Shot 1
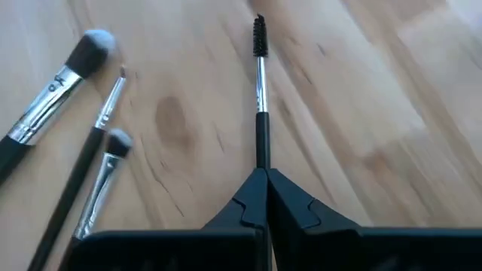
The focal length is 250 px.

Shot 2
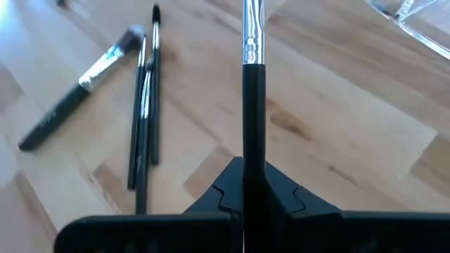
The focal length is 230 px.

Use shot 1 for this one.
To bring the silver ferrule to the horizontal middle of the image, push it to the right.
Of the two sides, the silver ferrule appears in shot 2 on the left.
